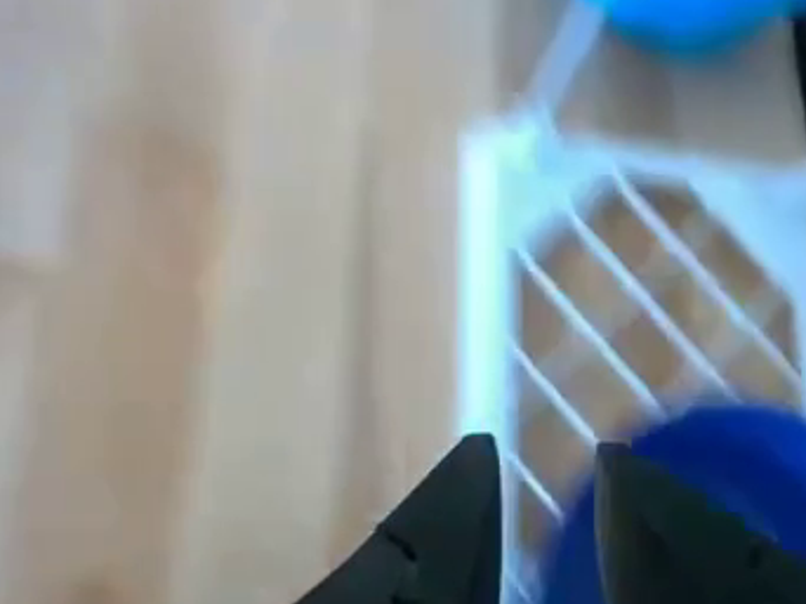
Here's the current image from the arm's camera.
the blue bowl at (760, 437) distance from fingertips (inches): 4.1
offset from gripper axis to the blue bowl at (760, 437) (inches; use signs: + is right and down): 2.3, 1.4
